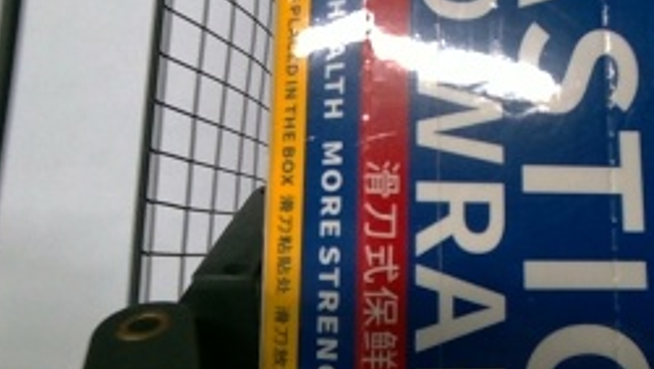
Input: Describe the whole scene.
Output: A glossy blue box with red and yellow stripes and printed English and Chinese text fills the right side of the view, very close to the camera. A dark part with a round hole sits at the lower left, and behind it is a black wire grid against a pale background.
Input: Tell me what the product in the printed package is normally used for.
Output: It is normally used for covering or wrapping food to keep it fresh.
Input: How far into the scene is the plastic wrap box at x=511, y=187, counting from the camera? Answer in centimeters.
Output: Estimated at 5.9 cm.
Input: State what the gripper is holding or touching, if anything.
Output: The dark gripper part at the lower left appears to be up against the printed box, though it's not clear whether it is gripping it.
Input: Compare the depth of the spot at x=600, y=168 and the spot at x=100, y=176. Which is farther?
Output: My answer is the spot at x=100, y=176.
